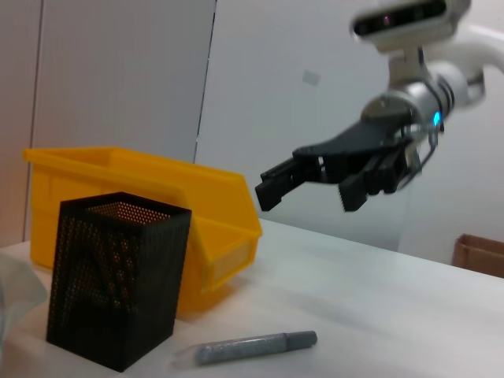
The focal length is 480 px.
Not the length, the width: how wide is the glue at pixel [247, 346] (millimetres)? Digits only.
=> 16
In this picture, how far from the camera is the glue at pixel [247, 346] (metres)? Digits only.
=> 0.388
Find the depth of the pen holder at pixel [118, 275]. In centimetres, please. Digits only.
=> 33.6
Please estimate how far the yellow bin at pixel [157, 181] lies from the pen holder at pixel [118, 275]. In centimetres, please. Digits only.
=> 11.5
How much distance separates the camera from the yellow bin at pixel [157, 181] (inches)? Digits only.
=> 16.9
